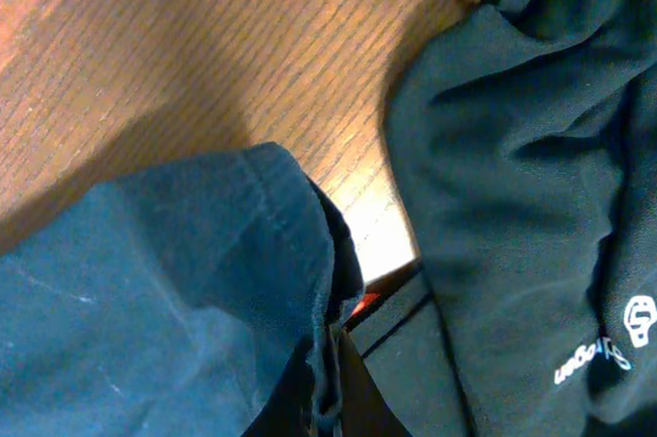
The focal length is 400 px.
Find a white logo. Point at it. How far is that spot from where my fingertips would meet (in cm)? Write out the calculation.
Where the fingertips would meet: at (320, 364), depth: about 9.5 cm
White logo: at (641, 307), depth: about 17.8 cm
Ahead = object depth - fingertip depth = 17.8 - 9.5 = 8.3 cm
Right of the fingertips: about 14.5 cm
Down from the fingertips: about 0.6 cm
Distance = sqrt(ahead^2 + right^2 + down^2) = sqrt(8.3^2 + 14.5^2 + 0.6^2) = 16.7 cm
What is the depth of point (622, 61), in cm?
14.3
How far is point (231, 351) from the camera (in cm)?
18.8
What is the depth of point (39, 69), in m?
0.164
